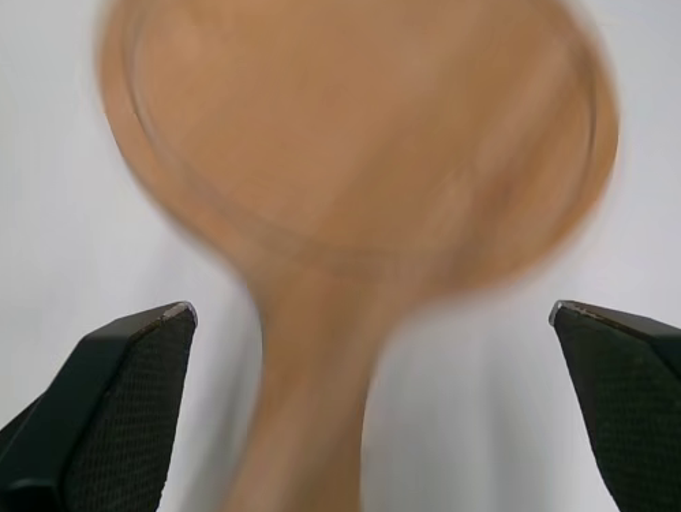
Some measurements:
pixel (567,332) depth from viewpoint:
9.9 centimeters.
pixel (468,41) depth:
20.3 centimeters.
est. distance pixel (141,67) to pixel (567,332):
15.2 centimeters.
